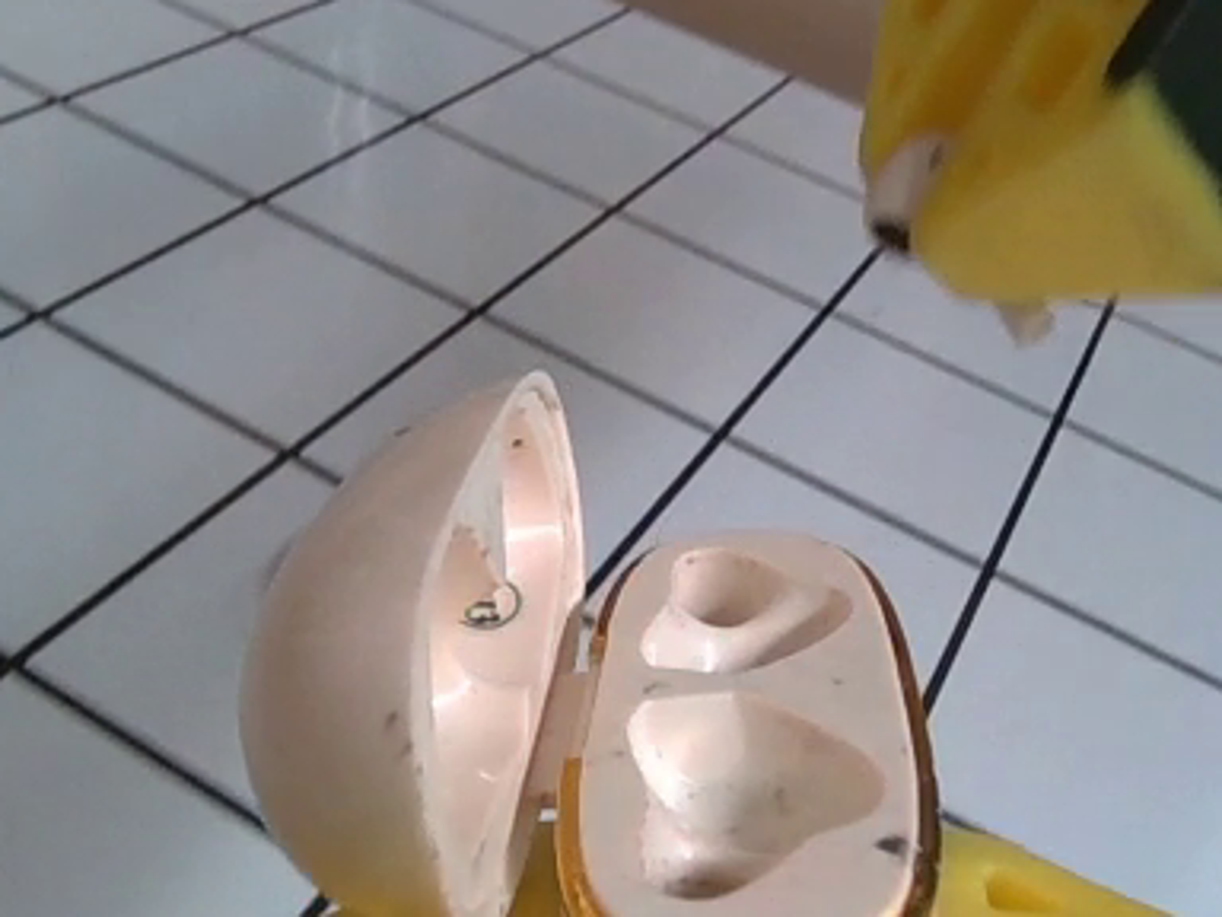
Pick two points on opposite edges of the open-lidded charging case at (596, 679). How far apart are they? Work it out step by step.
Real span: about 4.0 cm
Endpoints: (263, 610), (926, 749)
Apparent span = sqrt((926 - 263)^2 + (749 - 610)^2) = 677 px
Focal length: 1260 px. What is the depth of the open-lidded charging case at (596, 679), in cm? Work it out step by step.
Depth = focal length * real span / apparent span = 1260 * 4.0 / 677 = 7.4 cm
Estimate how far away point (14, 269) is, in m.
0.41
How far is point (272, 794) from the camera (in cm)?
6.5
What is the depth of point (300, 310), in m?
0.43
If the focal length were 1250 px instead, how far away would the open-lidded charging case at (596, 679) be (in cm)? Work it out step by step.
Depth = focal length * real span / apparent span = 1250 * 4.0 / 677 = 7.4 cm
